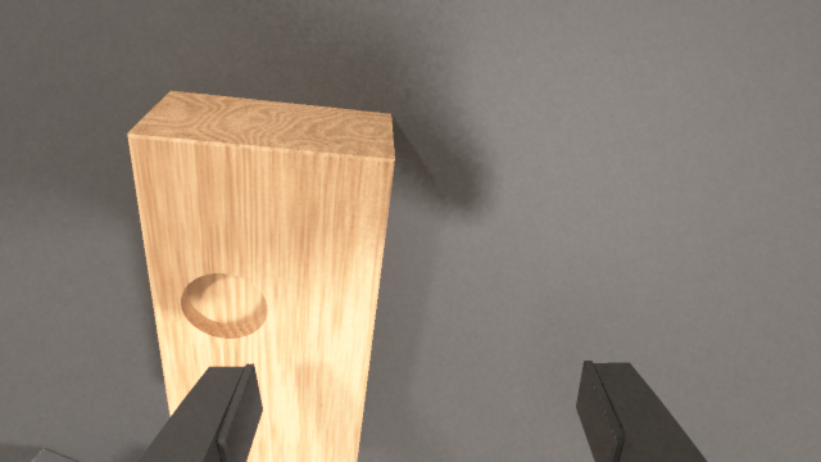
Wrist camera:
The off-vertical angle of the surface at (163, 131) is 1 deg.
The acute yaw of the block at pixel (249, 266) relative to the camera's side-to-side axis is 83 deg.
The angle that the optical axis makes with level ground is 58 deg.
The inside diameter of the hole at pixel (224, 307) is 0.7 inches.
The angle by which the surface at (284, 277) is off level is 0 deg.
